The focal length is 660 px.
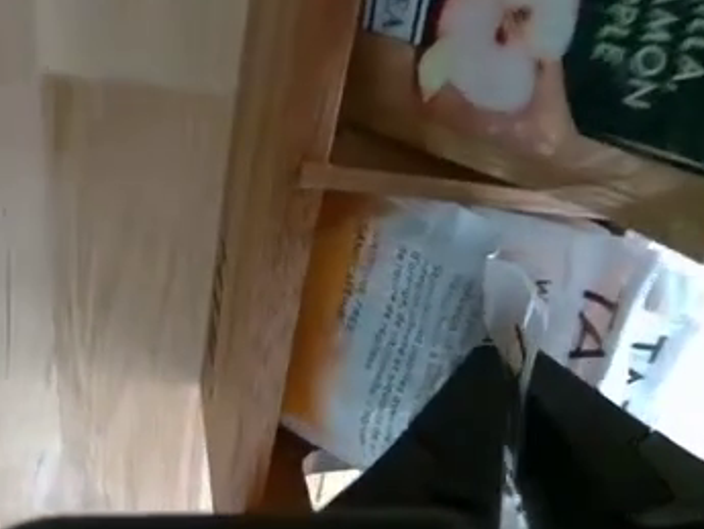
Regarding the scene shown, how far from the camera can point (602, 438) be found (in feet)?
0.23

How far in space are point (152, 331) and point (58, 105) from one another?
0.188 feet

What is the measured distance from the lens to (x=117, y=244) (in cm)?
15.4

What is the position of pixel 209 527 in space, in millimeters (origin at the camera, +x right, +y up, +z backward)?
(-7, -14, -37)

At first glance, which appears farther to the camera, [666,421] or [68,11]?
[666,421]

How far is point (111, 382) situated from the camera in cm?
17.3

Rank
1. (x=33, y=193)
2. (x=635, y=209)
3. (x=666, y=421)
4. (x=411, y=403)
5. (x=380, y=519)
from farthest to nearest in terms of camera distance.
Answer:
(x=666, y=421) → (x=33, y=193) → (x=411, y=403) → (x=635, y=209) → (x=380, y=519)

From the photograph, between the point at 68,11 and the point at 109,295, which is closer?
the point at 68,11

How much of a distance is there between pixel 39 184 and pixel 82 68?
26 millimetres

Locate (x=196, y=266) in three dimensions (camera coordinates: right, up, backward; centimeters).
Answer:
(-3.5, 0.0, -16.2)

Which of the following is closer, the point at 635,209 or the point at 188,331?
the point at 635,209

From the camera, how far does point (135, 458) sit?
0.19 meters

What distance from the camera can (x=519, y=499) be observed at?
0.09 metres

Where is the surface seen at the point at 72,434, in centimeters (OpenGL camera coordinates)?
(-6.9, -4.2, -17.7)

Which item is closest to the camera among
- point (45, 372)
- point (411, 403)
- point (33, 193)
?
point (411, 403)

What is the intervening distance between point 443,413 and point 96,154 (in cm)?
9.7

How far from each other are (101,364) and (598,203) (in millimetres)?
125

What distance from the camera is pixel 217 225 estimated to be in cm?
15.8

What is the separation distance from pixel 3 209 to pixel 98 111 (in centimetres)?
2.8

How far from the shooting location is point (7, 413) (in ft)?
0.56

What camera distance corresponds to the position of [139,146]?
0.472 ft

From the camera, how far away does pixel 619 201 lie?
3.74 inches

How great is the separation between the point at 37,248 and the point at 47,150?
22 mm
